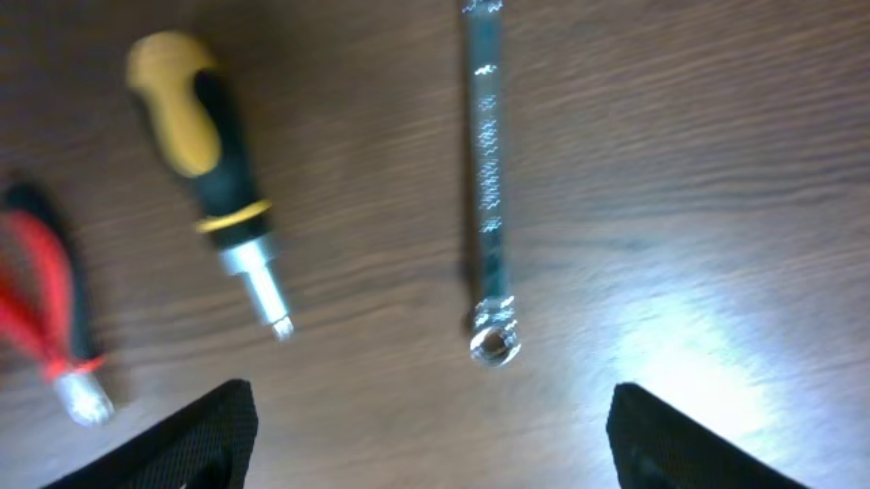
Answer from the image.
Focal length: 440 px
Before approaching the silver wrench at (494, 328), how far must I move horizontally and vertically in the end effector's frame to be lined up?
Right 2.7 centimeters / down 4.3 centimeters.
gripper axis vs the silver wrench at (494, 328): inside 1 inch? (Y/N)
N
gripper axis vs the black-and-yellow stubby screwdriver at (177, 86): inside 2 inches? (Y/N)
N
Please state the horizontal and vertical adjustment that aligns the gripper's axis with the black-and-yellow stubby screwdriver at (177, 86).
Left 8.5 centimeters / up 5.8 centimeters.
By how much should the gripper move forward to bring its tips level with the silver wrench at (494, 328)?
About 8.9 centimeters.
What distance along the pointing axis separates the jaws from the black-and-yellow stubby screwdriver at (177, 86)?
Roughly 8.2 centimeters.
